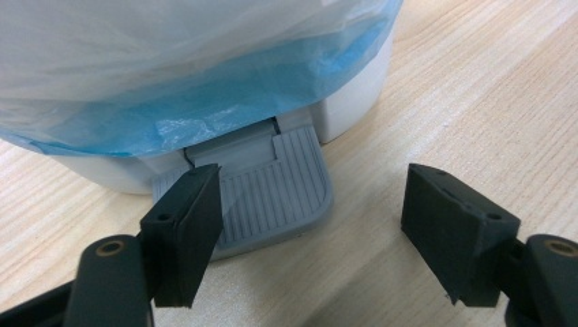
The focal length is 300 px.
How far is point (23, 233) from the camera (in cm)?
13.9
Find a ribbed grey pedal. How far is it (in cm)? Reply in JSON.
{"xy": [276, 194], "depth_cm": 11.1}
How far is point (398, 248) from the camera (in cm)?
10.5
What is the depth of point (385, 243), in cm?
10.7
